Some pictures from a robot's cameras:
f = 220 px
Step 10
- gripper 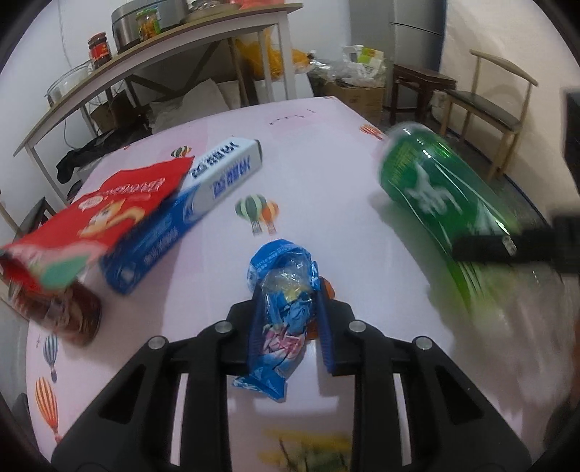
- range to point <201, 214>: 20.2 cm.
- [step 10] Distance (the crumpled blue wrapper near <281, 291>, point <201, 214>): 13.4 cm.
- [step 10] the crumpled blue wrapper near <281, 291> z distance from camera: 10.5 cm.
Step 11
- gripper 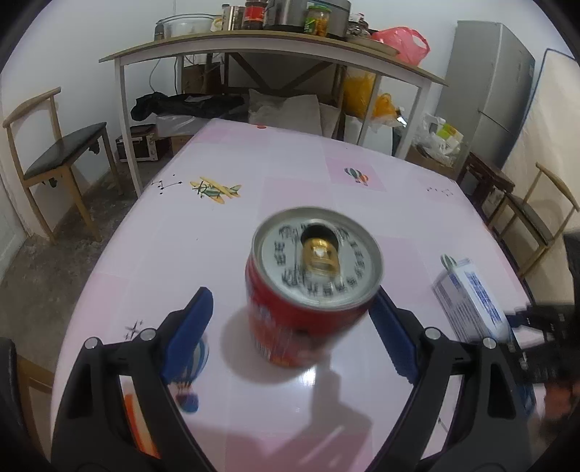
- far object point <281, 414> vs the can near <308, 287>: Point <281, 414>.
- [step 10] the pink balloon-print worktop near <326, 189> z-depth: 20.8 cm.
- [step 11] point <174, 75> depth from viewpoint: 95.4 cm.
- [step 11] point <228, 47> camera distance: 46.9 cm.
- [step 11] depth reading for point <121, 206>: 88.8 cm.
